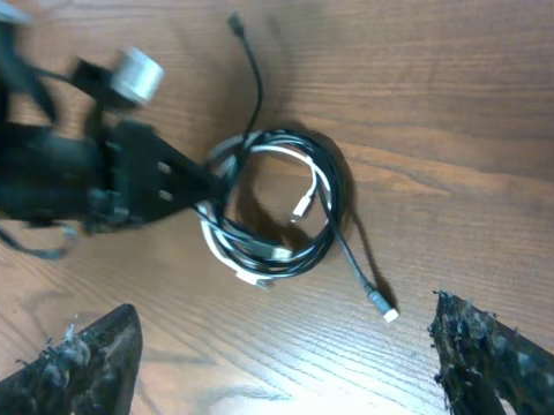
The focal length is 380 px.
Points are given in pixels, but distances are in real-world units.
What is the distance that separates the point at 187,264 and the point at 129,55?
0.648ft

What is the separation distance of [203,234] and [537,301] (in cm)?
27.6

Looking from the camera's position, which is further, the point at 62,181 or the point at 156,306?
the point at 156,306

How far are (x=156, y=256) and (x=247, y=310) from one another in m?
0.128

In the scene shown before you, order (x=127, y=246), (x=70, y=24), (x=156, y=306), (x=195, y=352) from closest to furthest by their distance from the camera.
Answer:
(x=195, y=352)
(x=156, y=306)
(x=127, y=246)
(x=70, y=24)

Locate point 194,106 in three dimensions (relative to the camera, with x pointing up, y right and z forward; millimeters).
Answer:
(113, -92, 419)

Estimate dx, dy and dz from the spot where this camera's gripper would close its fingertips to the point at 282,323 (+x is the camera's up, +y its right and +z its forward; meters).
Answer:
(-0.063, 0.005, 0.219)

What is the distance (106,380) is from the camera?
78mm

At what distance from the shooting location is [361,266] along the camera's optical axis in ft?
0.958

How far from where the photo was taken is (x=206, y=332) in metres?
0.348

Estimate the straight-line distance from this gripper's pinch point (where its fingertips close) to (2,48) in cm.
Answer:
19.7

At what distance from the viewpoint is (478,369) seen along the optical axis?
74mm

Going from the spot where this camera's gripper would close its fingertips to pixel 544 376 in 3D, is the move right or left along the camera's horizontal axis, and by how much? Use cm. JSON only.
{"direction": "right", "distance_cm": 4.4}

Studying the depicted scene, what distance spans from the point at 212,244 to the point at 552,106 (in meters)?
0.282

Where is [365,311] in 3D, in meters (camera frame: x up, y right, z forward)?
(-0.079, 0.067, 0.284)

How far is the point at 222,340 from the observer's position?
33.7 cm

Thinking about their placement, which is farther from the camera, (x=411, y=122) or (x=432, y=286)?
(x=411, y=122)

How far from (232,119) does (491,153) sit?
9.43 inches

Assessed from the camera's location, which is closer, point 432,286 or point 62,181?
point 62,181

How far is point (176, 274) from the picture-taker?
379 mm

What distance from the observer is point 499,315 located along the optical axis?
0.243 m

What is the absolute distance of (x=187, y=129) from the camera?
41.6cm

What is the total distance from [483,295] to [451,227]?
5.0 cm

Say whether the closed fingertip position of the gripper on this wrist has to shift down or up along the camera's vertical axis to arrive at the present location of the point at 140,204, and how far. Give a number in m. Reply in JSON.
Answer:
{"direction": "up", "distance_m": 0.036}

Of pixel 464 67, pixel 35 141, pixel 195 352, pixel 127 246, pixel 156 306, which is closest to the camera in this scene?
pixel 35 141

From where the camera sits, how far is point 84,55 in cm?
55.3

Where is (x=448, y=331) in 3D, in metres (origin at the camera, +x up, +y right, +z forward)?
(-0.029, 0.040, 0.086)
